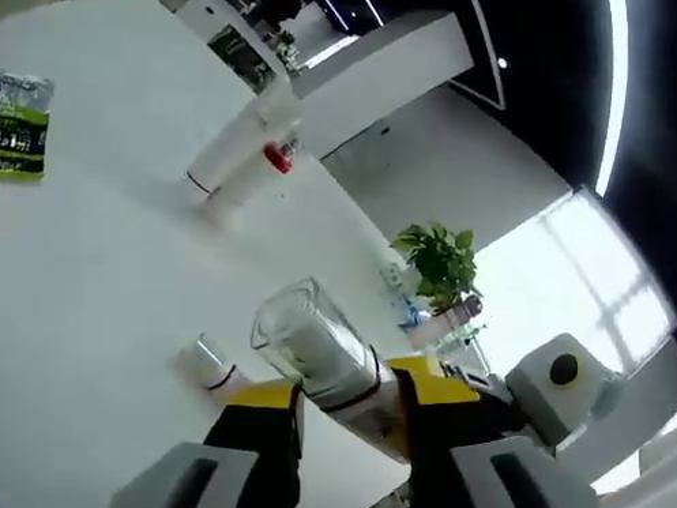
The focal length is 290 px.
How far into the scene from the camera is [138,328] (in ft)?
0.613

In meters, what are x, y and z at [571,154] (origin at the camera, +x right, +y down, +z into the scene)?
(2.399, -1.020, 2.116)

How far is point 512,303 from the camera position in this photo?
2.122 m

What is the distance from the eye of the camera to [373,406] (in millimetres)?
99

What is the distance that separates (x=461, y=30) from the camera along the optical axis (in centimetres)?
207.0

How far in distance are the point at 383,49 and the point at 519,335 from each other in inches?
111.35

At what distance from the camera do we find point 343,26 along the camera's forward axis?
4.695 m

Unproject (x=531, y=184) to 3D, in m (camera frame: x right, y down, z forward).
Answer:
(1.935, -0.691, 2.354)

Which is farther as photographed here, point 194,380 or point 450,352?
point 450,352

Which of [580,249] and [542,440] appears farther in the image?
[580,249]

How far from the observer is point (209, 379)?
212 millimetres

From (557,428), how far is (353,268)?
69.0 cm

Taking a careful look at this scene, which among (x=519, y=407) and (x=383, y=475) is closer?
(x=519, y=407)

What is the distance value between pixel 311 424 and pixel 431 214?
273.8cm

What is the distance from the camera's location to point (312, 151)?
2.883 m

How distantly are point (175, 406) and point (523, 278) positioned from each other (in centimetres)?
263.0

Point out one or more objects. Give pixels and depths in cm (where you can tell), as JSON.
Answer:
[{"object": "clear bottle", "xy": [308, 335]}, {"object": "white table", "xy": [79, 297]}, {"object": "potted plant", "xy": [440, 259], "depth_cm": 99.1}, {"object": "red-capped bottle", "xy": [279, 157], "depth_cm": 31.5}, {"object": "white tube", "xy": [226, 158], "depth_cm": 29.7}, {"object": "small white jar", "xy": [209, 362], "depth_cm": 21.4}]

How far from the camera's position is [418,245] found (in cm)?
109.9
